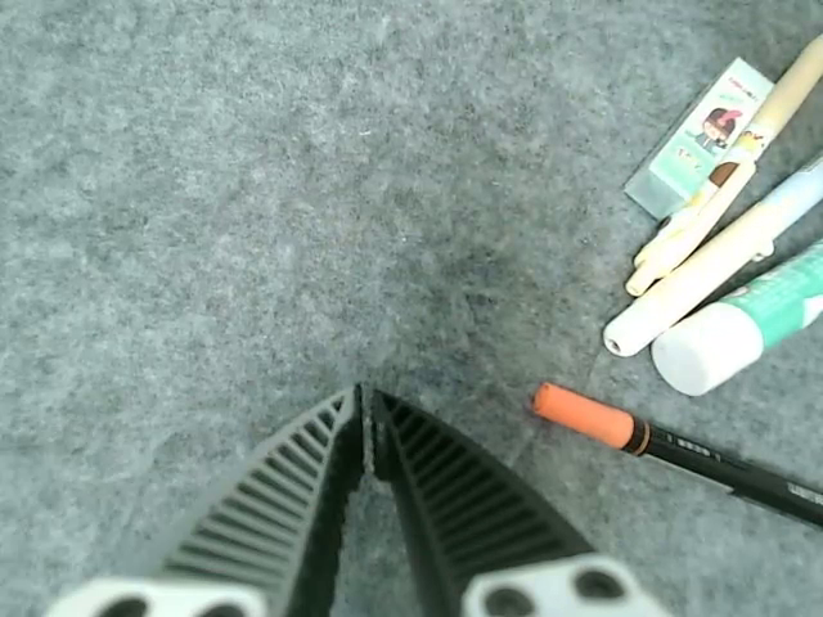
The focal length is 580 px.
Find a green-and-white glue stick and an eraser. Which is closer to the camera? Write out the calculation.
Green-and-white glue stick: pixel (752, 334), depth ~ 16.1 cm
Eraser: pixel (701, 135), depth ~ 18.3 cm
Depths: 16.1 < 18.3
Closer to the camera: green-and-white glue stick
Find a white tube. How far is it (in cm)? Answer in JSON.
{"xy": [682, 296], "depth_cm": 16.8}
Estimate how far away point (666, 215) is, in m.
0.181
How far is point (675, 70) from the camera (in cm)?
20.3
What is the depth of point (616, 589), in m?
0.072
